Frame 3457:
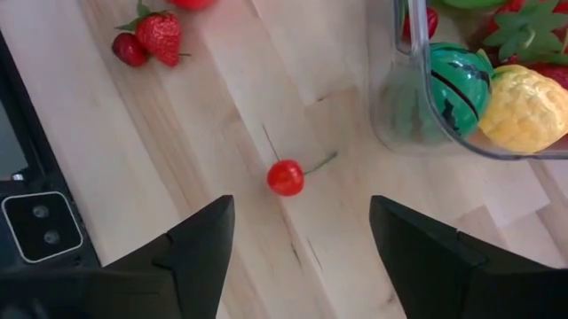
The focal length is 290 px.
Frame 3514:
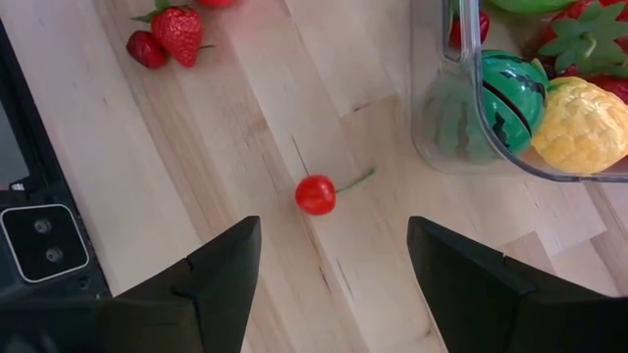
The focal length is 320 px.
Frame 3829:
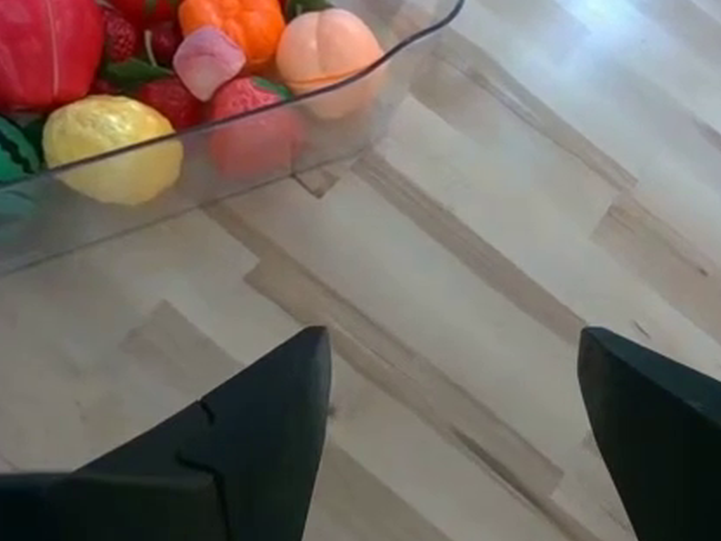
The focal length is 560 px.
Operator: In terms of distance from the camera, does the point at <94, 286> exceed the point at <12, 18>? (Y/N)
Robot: Y
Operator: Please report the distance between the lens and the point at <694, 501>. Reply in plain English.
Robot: The point at <694, 501> lies at roughly 69 millimetres from the camera.
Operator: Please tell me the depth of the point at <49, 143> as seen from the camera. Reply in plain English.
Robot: By my estimate, the point at <49, 143> is 247 millimetres from the camera.
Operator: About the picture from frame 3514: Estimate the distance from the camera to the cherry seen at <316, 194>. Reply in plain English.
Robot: In camera coordinates, the cherry seen at <316, 194> has a depth of 195 millimetres.
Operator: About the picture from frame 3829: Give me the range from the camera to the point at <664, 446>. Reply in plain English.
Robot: The point at <664, 446> appears at a camera distance of 75 millimetres.
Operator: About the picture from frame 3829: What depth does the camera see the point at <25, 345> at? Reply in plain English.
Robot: The image puts the point at <25, 345> at a depth of 262 millimetres.
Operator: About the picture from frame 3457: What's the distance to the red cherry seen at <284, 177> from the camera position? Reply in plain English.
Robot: The distance between the lens and the red cherry seen at <284, 177> is 196 millimetres.
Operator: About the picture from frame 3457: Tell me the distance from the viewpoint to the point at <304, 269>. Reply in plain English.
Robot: Along the camera's viewing axis, the point at <304, 269> is 209 millimetres out.
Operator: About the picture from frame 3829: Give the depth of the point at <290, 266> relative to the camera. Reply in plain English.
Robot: In camera coordinates, the point at <290, 266> has a depth of 288 millimetres.
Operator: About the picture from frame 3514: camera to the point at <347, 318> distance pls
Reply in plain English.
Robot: The distance from the camera to the point at <347, 318> comes out to 208 millimetres.
